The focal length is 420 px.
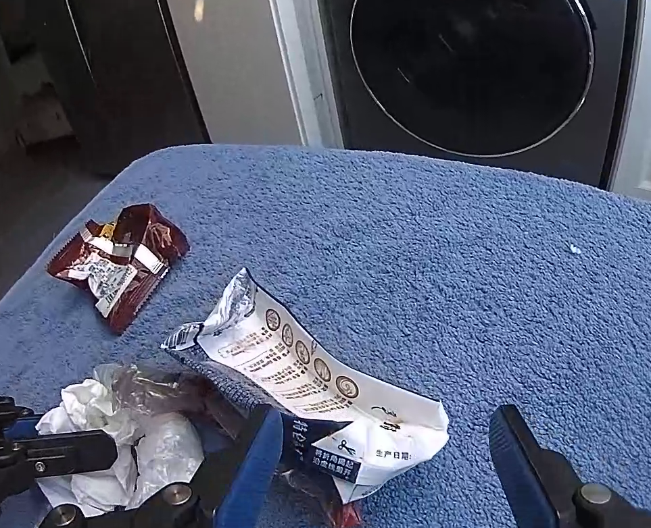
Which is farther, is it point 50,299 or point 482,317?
point 50,299

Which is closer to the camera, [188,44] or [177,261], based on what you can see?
[177,261]

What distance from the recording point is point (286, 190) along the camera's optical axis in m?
0.330

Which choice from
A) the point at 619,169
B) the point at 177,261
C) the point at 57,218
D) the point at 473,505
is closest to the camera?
the point at 473,505

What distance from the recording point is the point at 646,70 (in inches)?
21.07

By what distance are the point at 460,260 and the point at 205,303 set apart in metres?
0.160

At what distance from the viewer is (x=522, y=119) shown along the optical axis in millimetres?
709

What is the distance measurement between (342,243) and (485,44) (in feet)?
2.005

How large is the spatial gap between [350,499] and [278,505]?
0.168 ft

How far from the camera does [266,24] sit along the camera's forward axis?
2.551 feet

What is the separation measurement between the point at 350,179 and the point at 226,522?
28.1 cm

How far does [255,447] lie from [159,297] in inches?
8.01

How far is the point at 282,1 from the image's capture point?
755 millimetres

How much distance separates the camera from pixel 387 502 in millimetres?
149

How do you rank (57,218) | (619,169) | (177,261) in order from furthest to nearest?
(57,218) → (619,169) → (177,261)

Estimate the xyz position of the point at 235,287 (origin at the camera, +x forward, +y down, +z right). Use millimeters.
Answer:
(213, 11, -47)

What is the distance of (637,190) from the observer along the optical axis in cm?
70.6

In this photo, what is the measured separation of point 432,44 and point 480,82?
0.380 feet

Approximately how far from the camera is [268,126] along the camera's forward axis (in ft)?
3.235

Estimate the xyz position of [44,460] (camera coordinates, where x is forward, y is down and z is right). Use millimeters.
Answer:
(130, 75, -120)

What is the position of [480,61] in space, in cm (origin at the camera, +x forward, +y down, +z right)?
(67.7, -39.0, 27.5)

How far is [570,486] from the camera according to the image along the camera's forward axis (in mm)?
66
